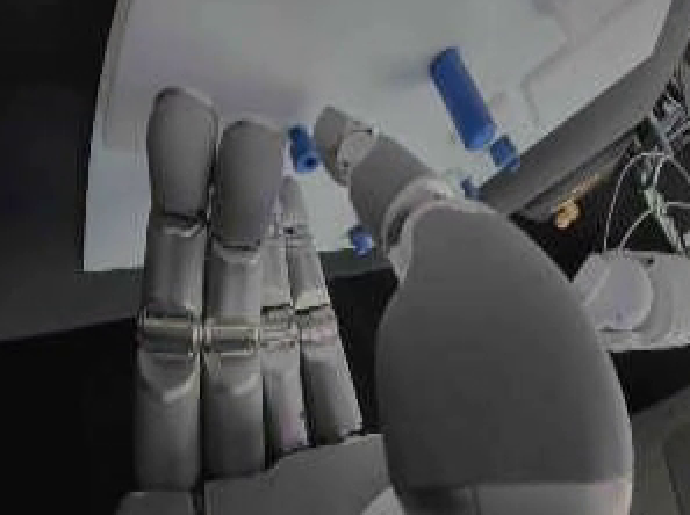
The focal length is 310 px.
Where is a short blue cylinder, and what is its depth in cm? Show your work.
Location: (451, 75)
Edges: (442, 54), (484, 145)
Size in the image = √((484 - 442)² + (145 - 54)²) = 100 px
True size ≈ 3.9 cm
Depth = focal length × true size / size in the image = 310 × 3.9 / 100 = 12.1 cm
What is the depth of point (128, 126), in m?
0.092
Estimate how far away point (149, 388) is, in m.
0.065
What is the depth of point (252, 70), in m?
0.102
